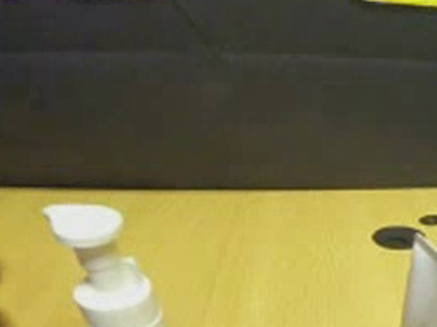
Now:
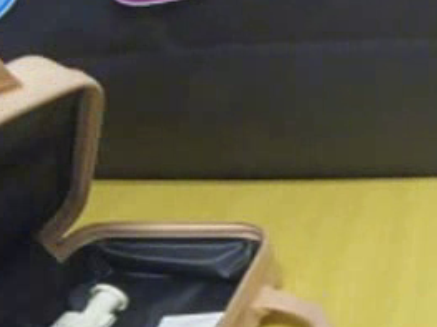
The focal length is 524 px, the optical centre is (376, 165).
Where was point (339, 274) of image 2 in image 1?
[53, 276]
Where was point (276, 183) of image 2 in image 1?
[28, 192]
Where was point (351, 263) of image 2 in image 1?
[63, 264]
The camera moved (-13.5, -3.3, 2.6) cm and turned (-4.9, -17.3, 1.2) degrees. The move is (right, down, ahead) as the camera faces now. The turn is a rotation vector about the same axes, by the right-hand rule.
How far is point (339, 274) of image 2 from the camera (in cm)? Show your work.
Match in image 1: (53, 276)
Lens distortion: too large to triangulate
Depth ≈ 48.3 cm
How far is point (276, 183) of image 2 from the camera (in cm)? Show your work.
Match in image 1: (28, 192)
Lens distortion: too large to triangulate
Depth ≈ 66.4 cm
